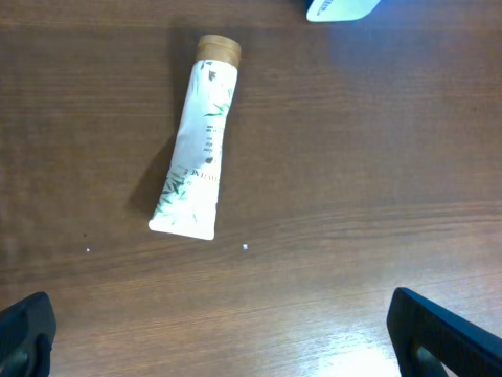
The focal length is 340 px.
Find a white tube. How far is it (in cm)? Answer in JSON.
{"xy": [184, 216], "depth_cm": 35.4}
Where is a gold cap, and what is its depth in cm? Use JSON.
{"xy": [217, 47], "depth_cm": 34.9}
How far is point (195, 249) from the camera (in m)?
0.384
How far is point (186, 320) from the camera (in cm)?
37.8
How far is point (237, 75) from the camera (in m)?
0.404
